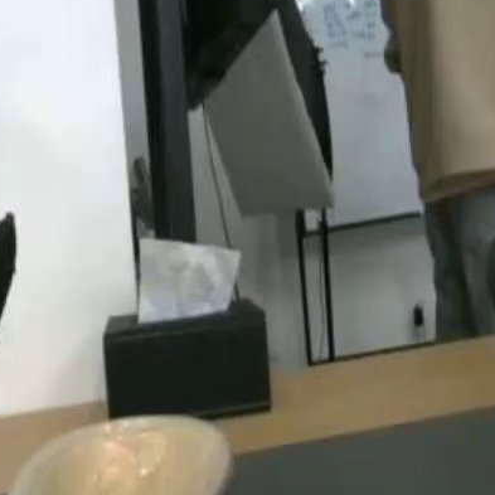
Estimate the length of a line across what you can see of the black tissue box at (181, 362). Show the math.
Actual size ≈ 19.5 cm
Edges: (106, 369), (267, 355)
Size in the image = √((267 − 106)² + (369 − 355)²) = 162 px
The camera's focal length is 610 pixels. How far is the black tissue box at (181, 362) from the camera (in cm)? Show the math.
Depth = focal length × actual size / size in the image = 610 × 19.5 / 162 = 73.4 cm
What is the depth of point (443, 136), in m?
1.322
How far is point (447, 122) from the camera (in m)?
1.312
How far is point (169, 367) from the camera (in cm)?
73.7
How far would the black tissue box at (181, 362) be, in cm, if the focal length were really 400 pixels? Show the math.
Depth = focal length × actual size / size in the image = 400 × 19.5 / 162 = 48.1 cm
